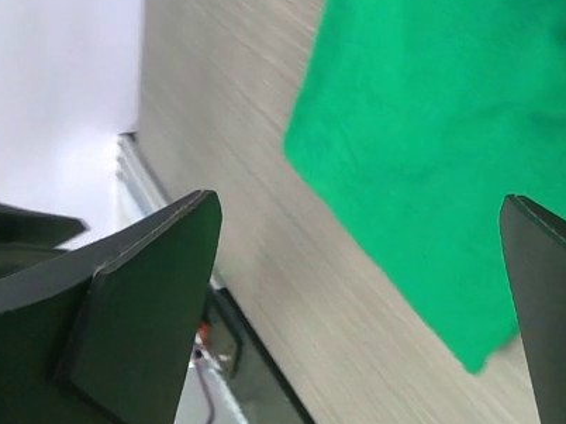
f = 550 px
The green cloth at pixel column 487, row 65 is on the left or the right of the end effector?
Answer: right
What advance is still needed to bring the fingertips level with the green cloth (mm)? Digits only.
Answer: 103
